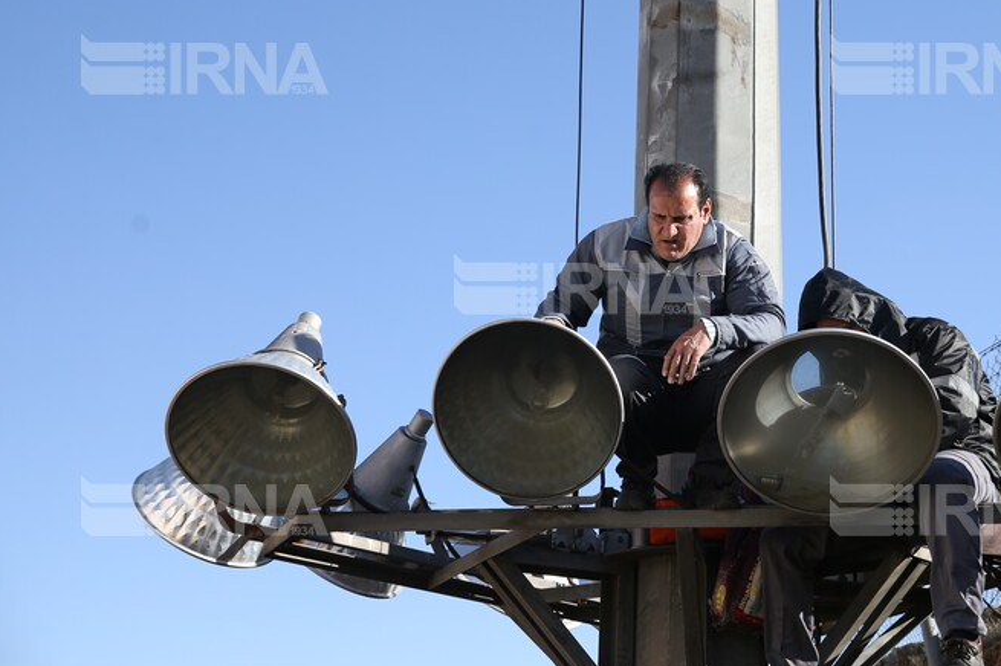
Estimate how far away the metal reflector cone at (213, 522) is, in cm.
393.4
